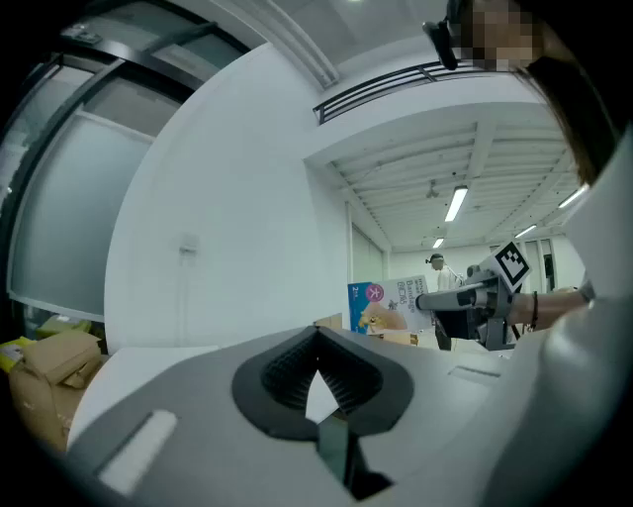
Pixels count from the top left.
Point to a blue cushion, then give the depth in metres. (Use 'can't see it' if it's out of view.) can't see it
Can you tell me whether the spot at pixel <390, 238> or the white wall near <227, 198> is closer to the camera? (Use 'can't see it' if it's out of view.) white wall near <227, 198>
